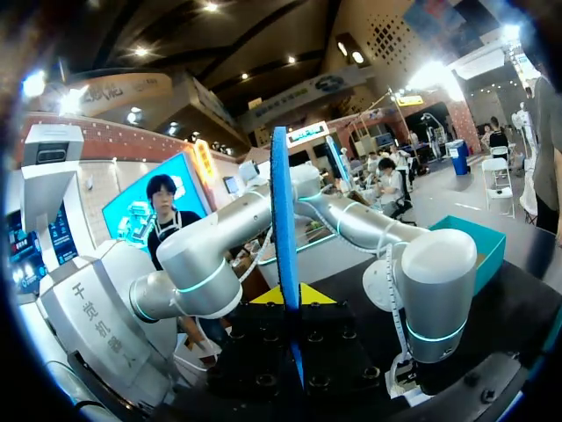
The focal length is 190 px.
Tell me the distance between the camera and the spot at (x=207, y=186). Report lengths in cm. Just the number.

461

So how far away from us is the spot at (x=264, y=72) in this picture (cm)? Just the number.

465

The spot at (x=335, y=101) or the spot at (x=246, y=255): which one is farther away from the camera?

spot at (x=335, y=101)

Note to self: check how much farther the spot at (x=306, y=85) is from the camera than the spot at (x=424, y=243). Report lengths in cm. Just the number.

521

Tell me how far it is between the spot at (x=306, y=85) and the spot at (x=207, y=186). Report lengths in cm. Just the number.

481

